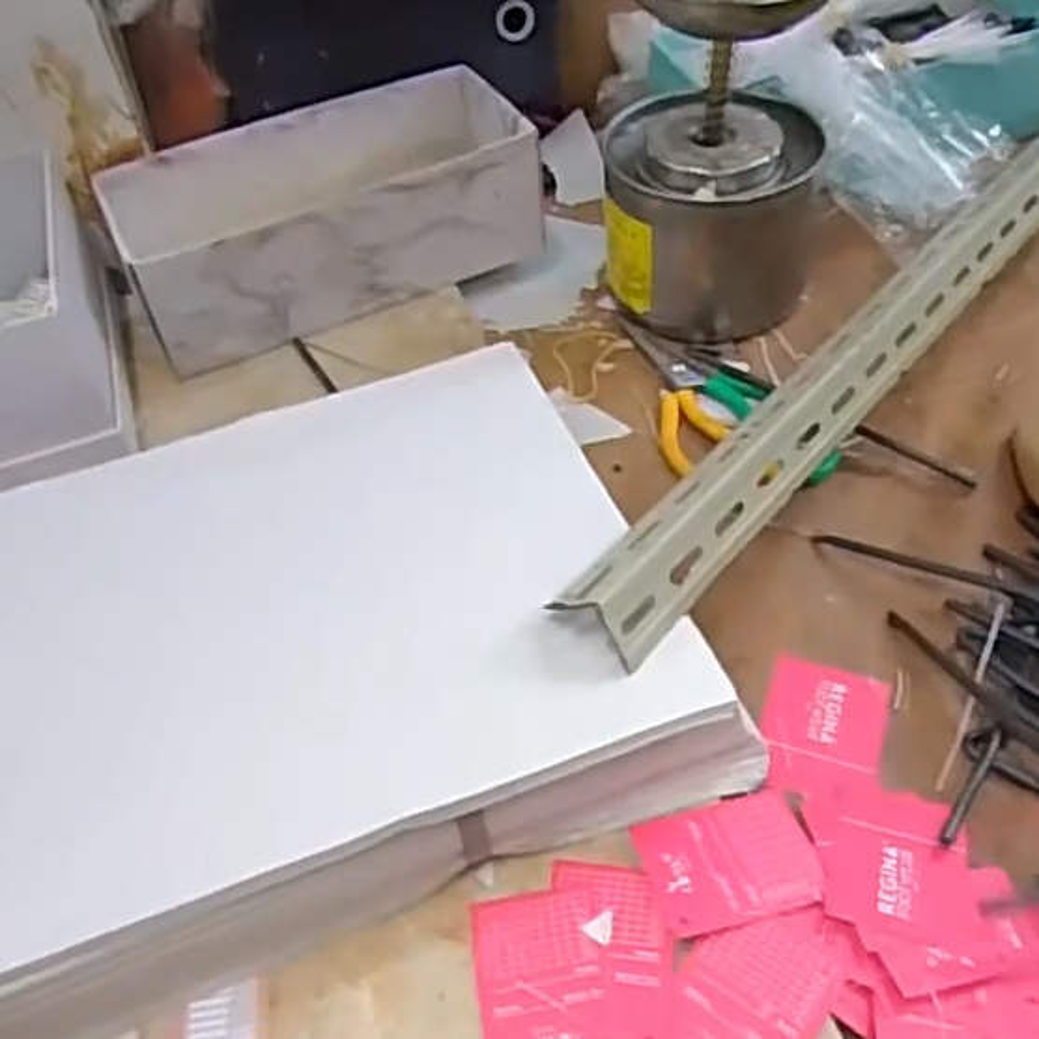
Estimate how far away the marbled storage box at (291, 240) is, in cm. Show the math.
Opposite edges: (130, 280), (538, 142)
Physical size ≈ 29.8 cm
Size in pixels = √((538 − 130)² + (280 − 142)²) = 431 px
Focal length ≈ 1080 px
Distance from the camera = focal length × physical size / size in pixels = 1080 × 29.8 / 431 = 74.7 cm
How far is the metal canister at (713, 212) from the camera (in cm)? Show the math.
Opposite edges: (700, 91), (700, 342)
Physical size ≈ 16.8 cm
Size in pixels = 342 − 91 = 251 px
Distance from the camera = focal length × physical size / size in pixels = 1080 × 16.8 / 251 = 72.3 cm
